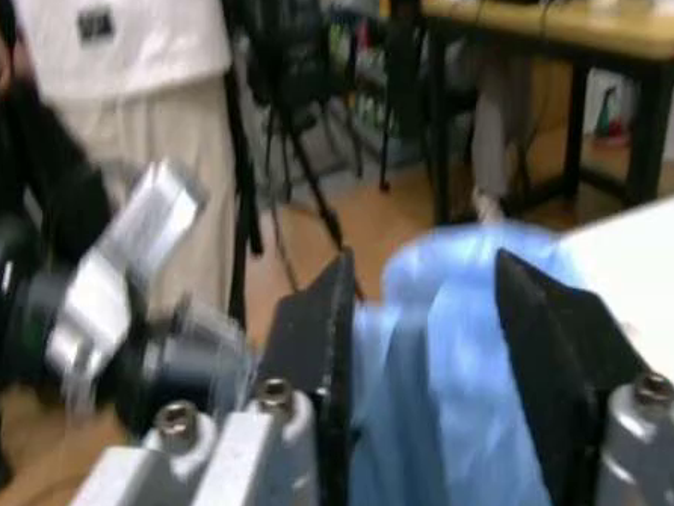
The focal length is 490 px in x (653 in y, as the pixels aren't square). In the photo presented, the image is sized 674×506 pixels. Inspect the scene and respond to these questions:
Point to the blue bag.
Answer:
(440,449)

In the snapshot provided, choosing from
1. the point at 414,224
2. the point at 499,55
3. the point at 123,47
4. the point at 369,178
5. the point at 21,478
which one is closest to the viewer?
the point at 123,47

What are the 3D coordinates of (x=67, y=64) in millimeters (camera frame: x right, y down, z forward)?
(-400, -210, 770)

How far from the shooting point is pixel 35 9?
30.02 inches

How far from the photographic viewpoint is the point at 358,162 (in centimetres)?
266.5

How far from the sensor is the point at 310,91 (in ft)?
8.505

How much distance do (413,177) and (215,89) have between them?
1806mm

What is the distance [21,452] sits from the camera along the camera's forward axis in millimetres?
1483

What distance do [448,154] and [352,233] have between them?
54.0 cm

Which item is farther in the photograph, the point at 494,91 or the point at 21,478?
the point at 494,91

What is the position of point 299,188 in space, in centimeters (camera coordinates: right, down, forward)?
(-19.8, -26.2, 273.7)

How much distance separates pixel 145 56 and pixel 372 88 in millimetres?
1924

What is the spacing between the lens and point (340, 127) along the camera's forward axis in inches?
125.42

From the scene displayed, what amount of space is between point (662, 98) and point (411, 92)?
103.9 centimetres

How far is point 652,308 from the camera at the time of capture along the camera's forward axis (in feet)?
0.959

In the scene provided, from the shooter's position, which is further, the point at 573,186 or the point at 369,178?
the point at 369,178

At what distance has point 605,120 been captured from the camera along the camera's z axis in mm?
2537

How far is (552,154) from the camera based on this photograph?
251.6 centimetres
